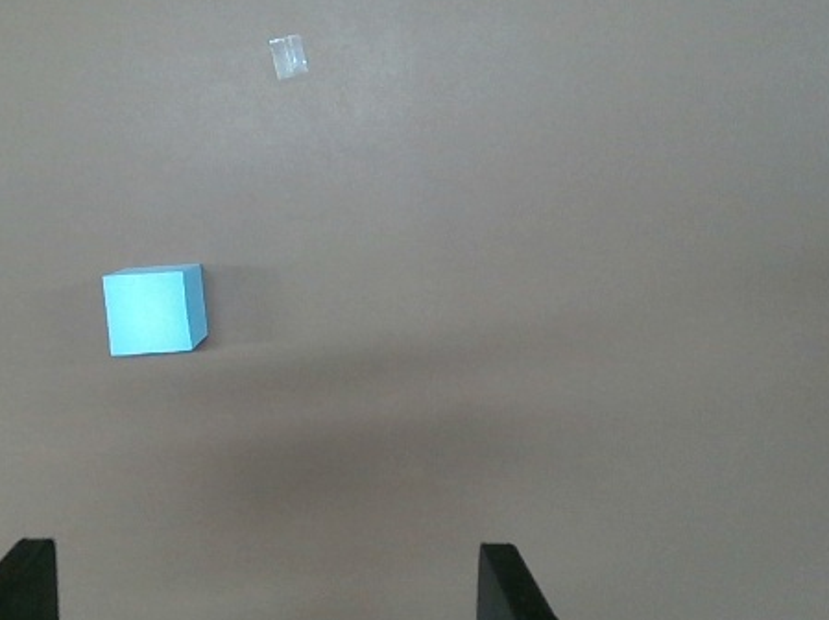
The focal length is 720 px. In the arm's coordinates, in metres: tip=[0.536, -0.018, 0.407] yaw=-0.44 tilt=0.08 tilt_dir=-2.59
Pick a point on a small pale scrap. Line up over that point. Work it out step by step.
Small pale scrap: pixel (290, 56)
Spot straight below the gripper: (327, 282)
Error right in the picture ≈ -0.025 m
Error up in the picture ≈ 0.174 m
Picture right, in the arm's axes = (cos(yaw), sin(yaw)) = (cos(-0.44), sin(-0.44)) = (0.905, -0.426)
Picture up, in the arm's axes = (-sin(yaw), cos(yaw)) = (0.426, 0.905)
Move = error right × picture right + error up × picture up = -0.025 × (0.905, -0.426) + 0.174 × (0.426, 0.905) = (0.051, 0.168) m
New position = tip + move = (0.536, -0.018) + (0.051, 0.168) = (0.587, 0.150) m
Distance to move = √(0.051² + 0.168²) = 0.176 m
Lined up to begin with (within 0.02 m)? 0.176 ≥ 0.02, so no
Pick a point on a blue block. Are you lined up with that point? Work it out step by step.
Blue block: pixel (154, 309)
Spot straight below the gripper: (327, 282)
Error right in the picture ≈ -0.124 m
Error up in the picture ≈ -0.009 m
Picture right, in the arm's axes = (cos(yaw), sin(yaw)) = (cos(-0.44), sin(-0.44)) = (0.905, -0.426)
Picture up, in the arm's axes = (-sin(yaw), cos(yaw)) = (0.426, 0.905)
Move = error right × picture right + error up × picture up = -0.124 × (0.905, -0.426) + (-0.009) × (0.426, 0.905) = (-0.116, 0.045) m
New position = tip + move = (0.536, -0.018) + (-0.116, 0.045) = (0.420, 0.027) m
Distance to move = √((-0.116)² + 0.045²) = 0.124 m
Lined up (within 0.02 m)? 0.124 ≥ 0.02, so no
